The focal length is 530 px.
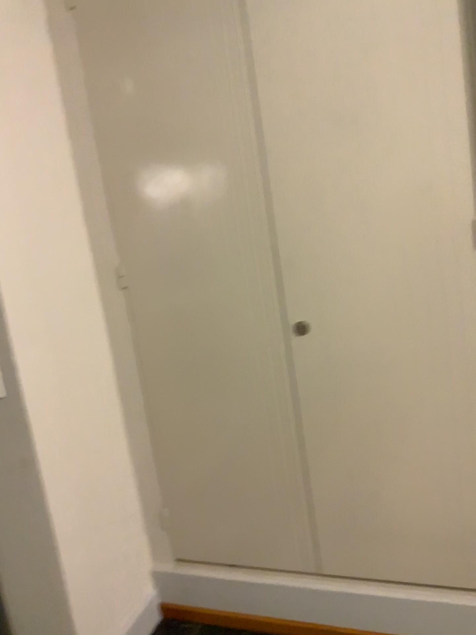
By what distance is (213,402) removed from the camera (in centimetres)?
190

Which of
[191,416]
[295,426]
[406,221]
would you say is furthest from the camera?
[191,416]

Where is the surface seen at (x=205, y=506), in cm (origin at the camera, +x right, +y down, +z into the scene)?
(-12, 74, 201)

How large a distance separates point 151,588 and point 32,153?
166 cm

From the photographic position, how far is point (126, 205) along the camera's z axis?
1.87 meters

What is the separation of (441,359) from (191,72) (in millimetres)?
1188

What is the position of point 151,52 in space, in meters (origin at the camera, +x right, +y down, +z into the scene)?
(-0.28, -0.84, 1.72)

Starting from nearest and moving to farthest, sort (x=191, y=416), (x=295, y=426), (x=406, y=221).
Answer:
(x=406, y=221)
(x=295, y=426)
(x=191, y=416)

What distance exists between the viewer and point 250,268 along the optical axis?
1.74 metres

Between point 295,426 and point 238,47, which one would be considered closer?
point 238,47

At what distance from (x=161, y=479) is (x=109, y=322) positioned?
0.65 metres

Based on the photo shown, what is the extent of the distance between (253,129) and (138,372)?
3.17ft

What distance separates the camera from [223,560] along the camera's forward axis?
6.66 ft

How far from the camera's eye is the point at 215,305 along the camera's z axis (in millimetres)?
1815

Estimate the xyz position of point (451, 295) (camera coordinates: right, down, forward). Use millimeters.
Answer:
(622, -45, 1527)

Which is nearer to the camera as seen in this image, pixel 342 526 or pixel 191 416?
pixel 342 526

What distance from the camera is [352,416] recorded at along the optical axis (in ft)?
5.62

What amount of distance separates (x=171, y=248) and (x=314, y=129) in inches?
24.5

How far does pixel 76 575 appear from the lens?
5.53ft

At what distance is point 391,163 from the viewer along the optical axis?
1.51m

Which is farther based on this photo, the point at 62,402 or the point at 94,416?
the point at 94,416

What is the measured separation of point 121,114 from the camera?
70.8 inches

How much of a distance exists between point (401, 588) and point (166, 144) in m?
1.69
